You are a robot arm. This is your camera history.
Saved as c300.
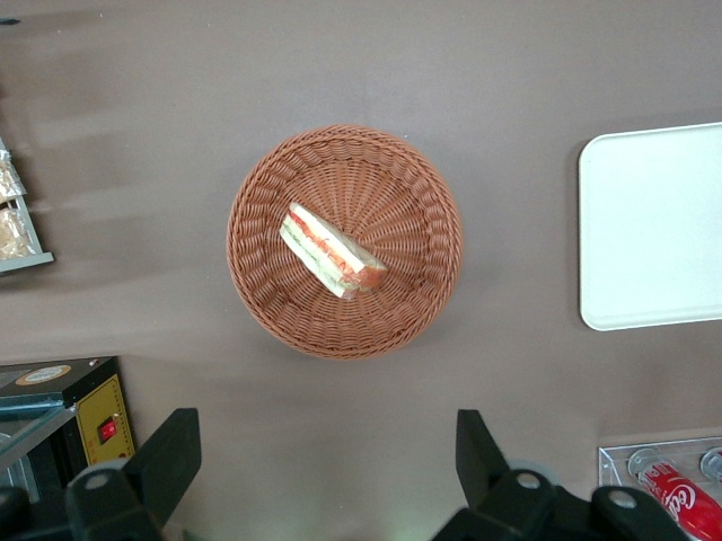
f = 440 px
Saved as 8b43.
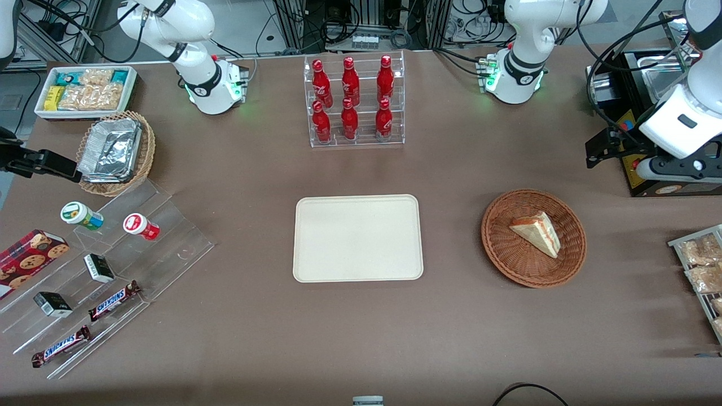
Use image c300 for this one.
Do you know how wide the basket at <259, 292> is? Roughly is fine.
Looks like 0.29 meters.
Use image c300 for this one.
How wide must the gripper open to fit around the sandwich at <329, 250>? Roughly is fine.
Maybe 0.06 meters.
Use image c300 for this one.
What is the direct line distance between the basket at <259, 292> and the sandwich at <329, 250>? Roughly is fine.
Around 0.13 meters, point to point.
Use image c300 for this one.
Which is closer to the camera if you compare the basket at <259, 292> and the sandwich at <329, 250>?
The sandwich is closer.
